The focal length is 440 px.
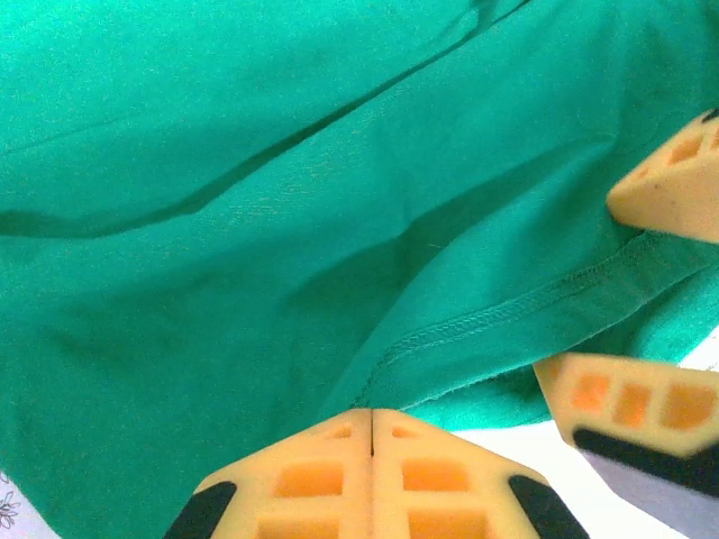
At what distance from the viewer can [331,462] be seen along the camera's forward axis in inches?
2.79

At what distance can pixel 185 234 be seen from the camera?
161 mm

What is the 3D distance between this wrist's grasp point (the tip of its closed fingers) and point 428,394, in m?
0.027

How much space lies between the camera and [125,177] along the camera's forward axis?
171 millimetres

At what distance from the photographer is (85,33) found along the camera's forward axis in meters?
0.183

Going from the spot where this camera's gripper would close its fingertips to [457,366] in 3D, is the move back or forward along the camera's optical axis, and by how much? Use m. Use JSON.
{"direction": "forward", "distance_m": 0.027}

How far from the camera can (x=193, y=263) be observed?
162 mm

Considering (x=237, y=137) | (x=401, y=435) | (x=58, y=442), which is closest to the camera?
(x=401, y=435)

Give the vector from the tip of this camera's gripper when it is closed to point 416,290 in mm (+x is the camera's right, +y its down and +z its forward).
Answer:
(14, -28, 39)

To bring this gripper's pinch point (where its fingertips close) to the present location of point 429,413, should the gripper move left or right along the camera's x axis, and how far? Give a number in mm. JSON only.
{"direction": "right", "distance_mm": 21}

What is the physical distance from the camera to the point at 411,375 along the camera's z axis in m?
0.117

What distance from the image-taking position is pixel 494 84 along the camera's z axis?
0.596 ft

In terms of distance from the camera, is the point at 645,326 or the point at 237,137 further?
the point at 237,137

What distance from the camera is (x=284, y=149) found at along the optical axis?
7.00 inches

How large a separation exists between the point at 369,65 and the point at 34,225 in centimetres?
14.9

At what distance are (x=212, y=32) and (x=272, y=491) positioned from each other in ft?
0.619

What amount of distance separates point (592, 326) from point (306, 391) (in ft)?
0.321

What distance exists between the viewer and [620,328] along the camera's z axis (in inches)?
6.01

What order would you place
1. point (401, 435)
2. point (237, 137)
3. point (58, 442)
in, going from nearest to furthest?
point (401, 435), point (58, 442), point (237, 137)

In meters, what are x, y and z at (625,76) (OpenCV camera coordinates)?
(0.113, -0.084, 0.187)

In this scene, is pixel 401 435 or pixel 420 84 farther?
pixel 420 84

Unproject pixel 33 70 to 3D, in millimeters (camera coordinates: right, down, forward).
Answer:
(-137, -83, 179)

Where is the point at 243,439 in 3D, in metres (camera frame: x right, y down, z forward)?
(-0.041, 0.058, 0.150)

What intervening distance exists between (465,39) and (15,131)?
0.625 ft

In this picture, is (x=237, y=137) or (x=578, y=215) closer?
(x=578, y=215)

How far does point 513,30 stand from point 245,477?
197 millimetres

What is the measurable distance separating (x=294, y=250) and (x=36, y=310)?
0.309 feet
